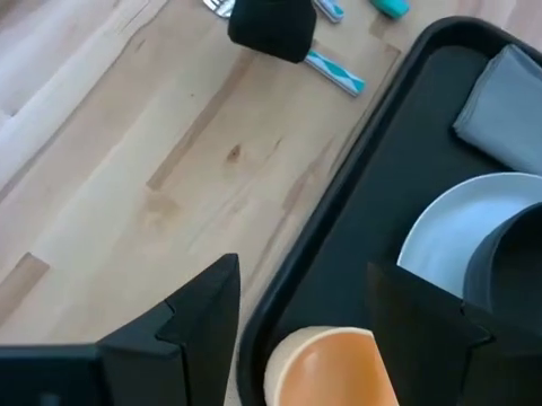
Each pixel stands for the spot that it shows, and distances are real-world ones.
Q: distance between pixel (33, 122) and pixel (82, 177)?

The distance is about 74 mm.

how far away is pixel (299, 259) from the camera in this shot

Pixel (299, 259) sits about 323 mm away.

Tell me the distance from the viewpoint to pixel (350, 153).

Estimated at 357 mm.

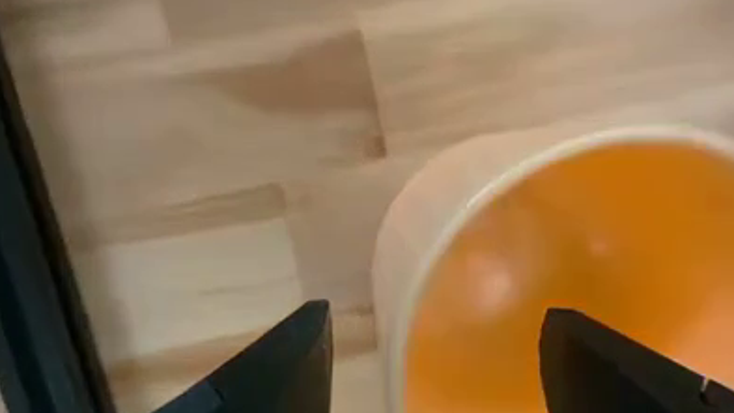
Q: distance between pixel (170, 12) and pixel (122, 131)?

The distance is about 44 mm.

how far away is pixel (154, 357) from the camera in this shot

Pixel (154, 357) sits about 215 mm away.

Tell me the distance from the viewpoint to pixel (170, 12).

Estimated at 208 mm.

